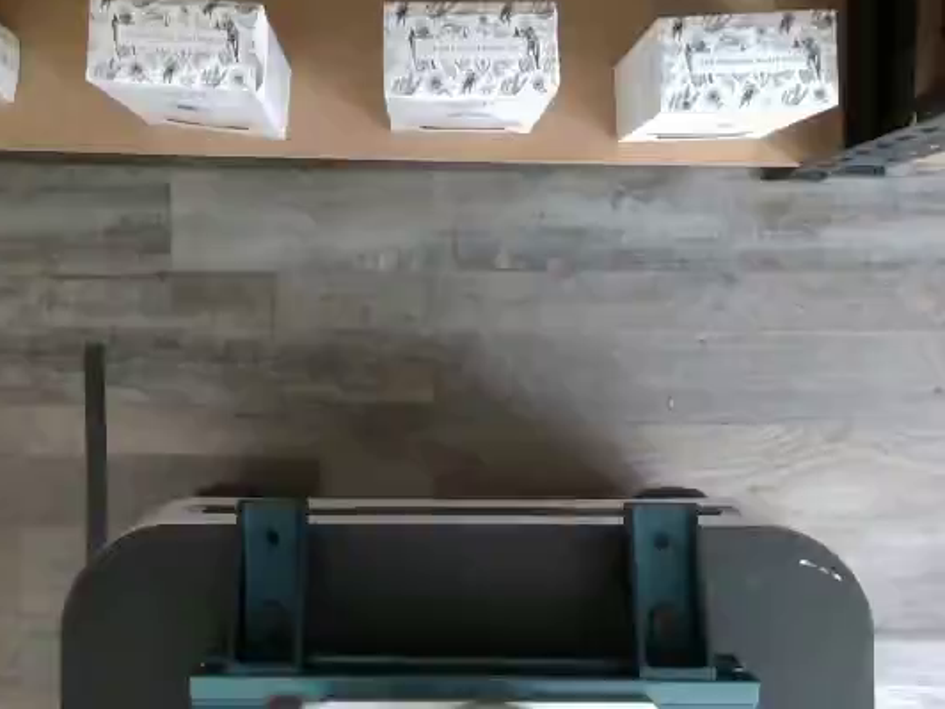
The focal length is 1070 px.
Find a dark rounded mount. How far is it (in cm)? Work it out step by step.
Position in the image: (466, 603)
Edge pixels: (66, 598), (865, 598)
Size in the image = 865 − 66 = 799 px
True size ≈ 50.4 cm
Depth = focal length × true size / size in the image = 1070 × 50.4 / 799 = 67.5 cm
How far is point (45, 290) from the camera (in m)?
1.00
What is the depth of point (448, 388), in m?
1.00
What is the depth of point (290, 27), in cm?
91.5
